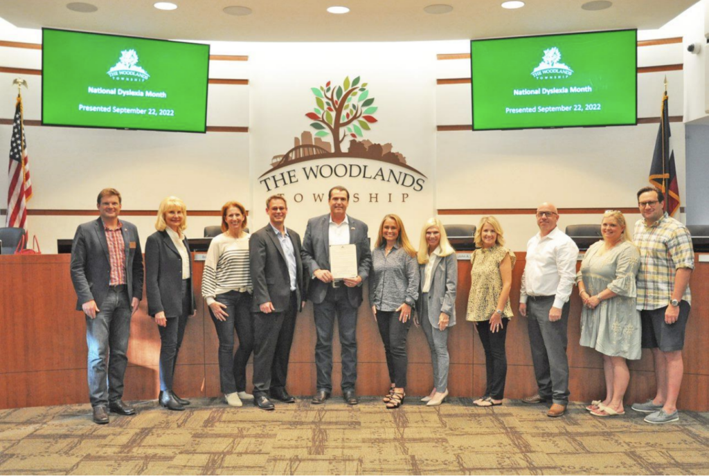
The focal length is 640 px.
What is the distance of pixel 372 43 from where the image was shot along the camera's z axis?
761cm

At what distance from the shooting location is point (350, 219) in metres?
5.01

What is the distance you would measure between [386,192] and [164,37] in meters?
3.05

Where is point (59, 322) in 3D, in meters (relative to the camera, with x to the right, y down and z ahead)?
(-2.21, 0.64, 4.79)

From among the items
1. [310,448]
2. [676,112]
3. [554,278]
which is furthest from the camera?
[676,112]

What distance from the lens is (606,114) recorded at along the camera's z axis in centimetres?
673

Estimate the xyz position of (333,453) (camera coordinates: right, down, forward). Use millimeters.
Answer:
(-121, 1232, 3652)

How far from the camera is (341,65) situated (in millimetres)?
7629

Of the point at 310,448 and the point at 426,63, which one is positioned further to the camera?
the point at 426,63

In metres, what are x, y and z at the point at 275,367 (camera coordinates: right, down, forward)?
(-0.61, 1.00, 4.95)

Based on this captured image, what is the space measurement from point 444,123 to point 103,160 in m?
3.99

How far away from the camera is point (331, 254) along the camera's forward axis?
4.82 meters

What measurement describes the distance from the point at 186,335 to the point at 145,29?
358cm

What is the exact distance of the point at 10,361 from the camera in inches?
185

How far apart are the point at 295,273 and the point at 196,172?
3.20 meters

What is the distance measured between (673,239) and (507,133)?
11.6 feet

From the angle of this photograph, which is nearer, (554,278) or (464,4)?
(554,278)

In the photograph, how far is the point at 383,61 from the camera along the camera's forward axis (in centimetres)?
762

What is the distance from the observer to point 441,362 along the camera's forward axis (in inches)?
191

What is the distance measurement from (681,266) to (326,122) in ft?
14.9

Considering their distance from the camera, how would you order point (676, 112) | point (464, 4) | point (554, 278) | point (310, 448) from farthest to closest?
point (676, 112), point (464, 4), point (554, 278), point (310, 448)

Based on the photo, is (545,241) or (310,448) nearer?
(310,448)

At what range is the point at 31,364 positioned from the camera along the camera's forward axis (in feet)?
15.6
